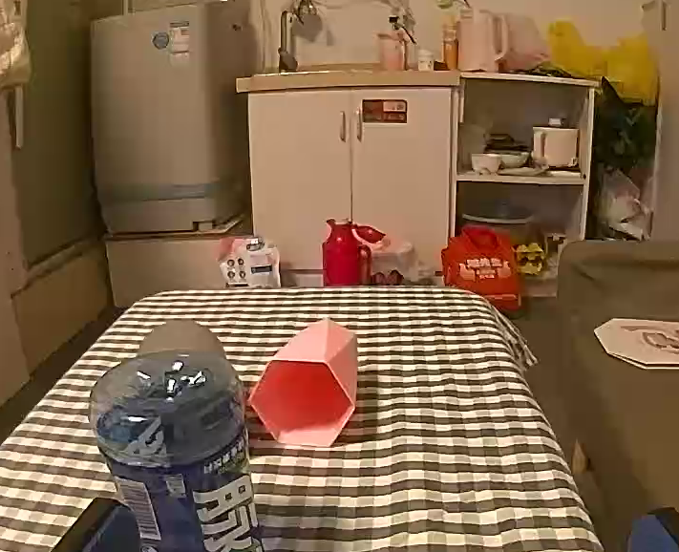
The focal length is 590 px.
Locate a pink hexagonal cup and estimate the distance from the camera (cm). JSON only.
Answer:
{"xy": [307, 385], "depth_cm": 38.2}

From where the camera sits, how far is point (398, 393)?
434mm

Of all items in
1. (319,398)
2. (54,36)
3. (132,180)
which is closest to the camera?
(319,398)

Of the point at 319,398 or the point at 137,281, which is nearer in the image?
the point at 319,398

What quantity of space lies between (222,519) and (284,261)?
1878mm

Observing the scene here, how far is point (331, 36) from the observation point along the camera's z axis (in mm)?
2225

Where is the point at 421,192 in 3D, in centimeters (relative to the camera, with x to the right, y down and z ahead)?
(27.4, -28.5, 197.1)

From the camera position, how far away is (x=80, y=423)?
40.6 cm

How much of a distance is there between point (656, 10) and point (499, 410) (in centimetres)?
218.4

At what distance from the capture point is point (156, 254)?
6.678 ft

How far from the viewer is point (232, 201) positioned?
2.10 metres

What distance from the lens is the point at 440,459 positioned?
0.35m

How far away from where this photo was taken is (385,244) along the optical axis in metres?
1.84

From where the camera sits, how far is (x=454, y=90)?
1.87m

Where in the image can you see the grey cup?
[180, 337]

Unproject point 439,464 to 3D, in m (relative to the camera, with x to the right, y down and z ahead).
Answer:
(0.061, 0.115, 0.344)

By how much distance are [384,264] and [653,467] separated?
4.052 feet

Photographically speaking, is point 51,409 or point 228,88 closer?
point 51,409

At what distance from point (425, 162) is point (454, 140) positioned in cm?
12.2
